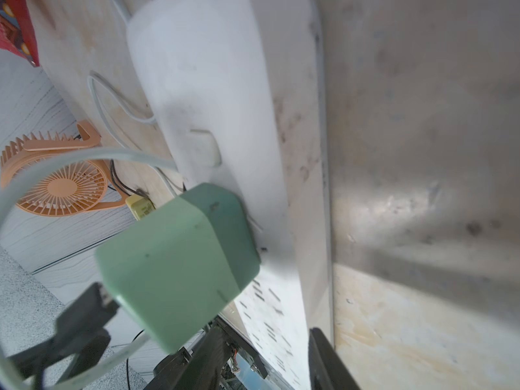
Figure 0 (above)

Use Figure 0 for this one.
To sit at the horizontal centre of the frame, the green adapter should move right.
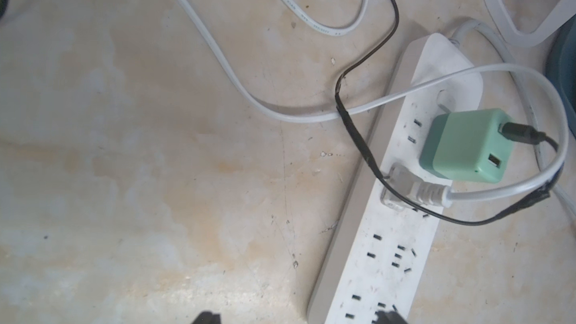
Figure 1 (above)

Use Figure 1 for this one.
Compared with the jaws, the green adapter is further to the right in the image.
